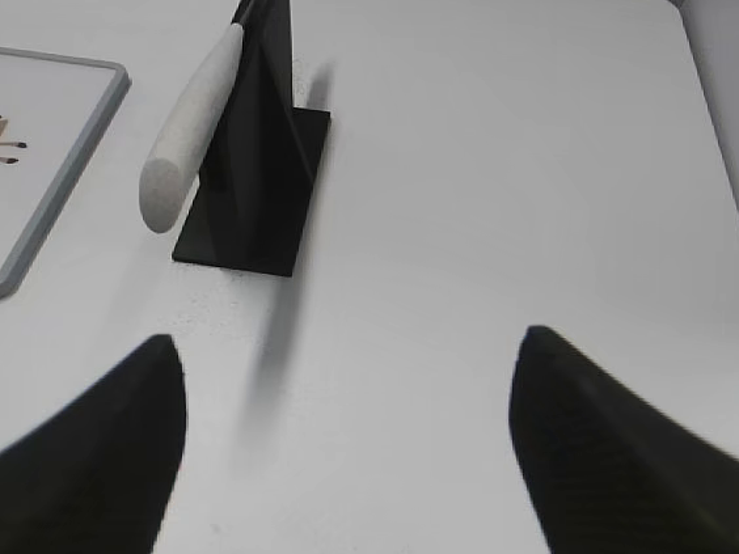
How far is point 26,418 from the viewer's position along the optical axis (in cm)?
34.9

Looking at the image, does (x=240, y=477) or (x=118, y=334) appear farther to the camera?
(x=118, y=334)

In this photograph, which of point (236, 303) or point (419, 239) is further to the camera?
point (419, 239)

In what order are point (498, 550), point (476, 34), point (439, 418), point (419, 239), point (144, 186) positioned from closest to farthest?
point (144, 186) → point (498, 550) → point (439, 418) → point (419, 239) → point (476, 34)

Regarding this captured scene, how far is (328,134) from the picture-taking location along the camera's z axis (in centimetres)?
48.8

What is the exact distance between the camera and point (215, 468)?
0.342 metres

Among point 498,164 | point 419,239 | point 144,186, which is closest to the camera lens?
point 144,186

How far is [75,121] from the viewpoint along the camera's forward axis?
0.466 metres

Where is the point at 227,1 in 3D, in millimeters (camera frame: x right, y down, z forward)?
(-129, -249, 572)

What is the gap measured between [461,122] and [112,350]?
306 millimetres

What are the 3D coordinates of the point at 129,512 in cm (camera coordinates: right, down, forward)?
(-3.3, 3.3, 9.1)

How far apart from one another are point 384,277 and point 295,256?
0.060 meters

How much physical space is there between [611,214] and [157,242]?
31.4 cm

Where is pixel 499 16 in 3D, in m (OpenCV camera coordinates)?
(0.120, -0.240, 0.587)

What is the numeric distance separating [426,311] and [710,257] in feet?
0.669

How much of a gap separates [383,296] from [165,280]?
13.7 cm

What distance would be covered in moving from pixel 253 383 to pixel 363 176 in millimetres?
176

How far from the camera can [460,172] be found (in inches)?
18.66

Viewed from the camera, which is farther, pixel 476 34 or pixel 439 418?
pixel 476 34

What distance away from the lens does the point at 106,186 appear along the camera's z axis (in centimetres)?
44.2

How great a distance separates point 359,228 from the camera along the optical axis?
1.439ft

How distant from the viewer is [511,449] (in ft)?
1.179

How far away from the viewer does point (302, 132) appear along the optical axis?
481 mm
